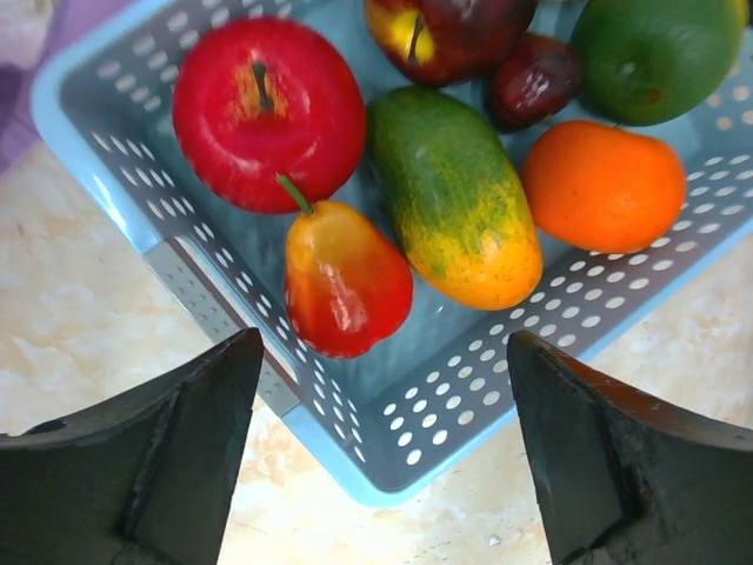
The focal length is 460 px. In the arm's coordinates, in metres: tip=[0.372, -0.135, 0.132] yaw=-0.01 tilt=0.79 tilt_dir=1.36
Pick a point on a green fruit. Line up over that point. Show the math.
Green fruit: pixel (451, 183)
Where the gripper would land: (361, 314)
Error right in the picture ≈ 0.040 m
Error up in the picture ≈ 0.057 m
Picture right, in the arm's axes = (cos(yaw), sin(yaw)) = (cos(-0.01), sin(-0.01)) = (1.000, -0.010)
Picture up, in the arm's axes = (-sin(yaw), cos(yaw)) = (0.010, 1.000)
Move = error right · picture right + error up · picture up = 0.040 · (1.000, -0.010) + 0.057 · (0.010, 1.000) = (0.041, 0.057) m
Goal = tip + move = (0.372, -0.135) + (0.041, 0.057) = (0.413, -0.078) m
Distance to move = √(0.041² + 0.057²) = 0.070 m
Lined up to begin with (within 0.02 m)? 0.070 ≥ 0.02, so no
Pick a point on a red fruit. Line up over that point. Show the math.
Red fruit: pixel (267, 105)
Where the gripper would land: (361, 314)
Error right in the picture ≈ -0.037 m
Error up in the picture ≈ 0.084 m
Picture right, in the arm's axes = (cos(yaw), sin(yaw)) = (cos(-0.01), sin(-0.01)) = (1.000, -0.010)
Picture up, in the arm's axes = (-sin(yaw), cos(yaw)) = (0.010, 1.000)
Move = error right · picture right + error up · picture up = -0.037 · (1.000, -0.010) + 0.084 · (0.010, 1.000) = (-0.036, 0.084) m
Goal = tip + move = (0.372, -0.135) + (-0.036, 0.084) = (0.336, -0.051) m
Distance to move = √((-0.036)² + 0.084²) = 0.091 m
Lined up to begin with (within 0.02 m)? 0.091 ≥ 0.02, so no
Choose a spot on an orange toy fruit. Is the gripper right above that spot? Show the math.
Orange toy fruit: pixel (605, 185)
Where the gripper would land: (361, 314)
Error right in the picture ≈ 0.108 m
Error up in the picture ≈ 0.056 m
Picture right, in the arm's axes = (cos(yaw), sin(yaw)) = (cos(-0.01), sin(-0.01)) = (1.000, -0.010)
Picture up, in the arm's axes = (-sin(yaw), cos(yaw)) = (0.010, 1.000)
Move = error right · picture right + error up · picture up = 0.108 · (1.000, -0.010) + 0.056 · (0.010, 1.000) = (0.109, 0.055) m
Goal = tip + move = (0.372, -0.135) + (0.109, 0.055) = (0.481, -0.080) m
Distance to move = √(0.109² + 0.055²) = 0.122 m
Lined up (within 0.02 m)? 0.122 ≥ 0.02, so no
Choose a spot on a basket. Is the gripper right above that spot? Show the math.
Basket: pixel (391, 417)
Where the gripper would land: (361, 314)
Error right in the picture ≈ 0.020 m
Error up in the picture ≈ -0.062 m
Picture right, in the arm's axes = (cos(yaw), sin(yaw)) = (cos(-0.01), sin(-0.01)) = (1.000, -0.010)
Picture up, in the arm's axes = (-sin(yaw), cos(yaw)) = (0.010, 1.000)
Move = error right · picture right + error up · picture up = 0.020 · (1.000, -0.010) + (-0.062) · (0.010, 1.000) = (0.019, -0.062) m
Goal = tip + move = (0.372, -0.135) + (0.019, -0.062) = (0.391, -0.197) m
Distance to move = √(0.019² + (-0.062)²) = 0.065 m
Lined up (within 0.02 m)? 0.065 ≥ 0.02, so no
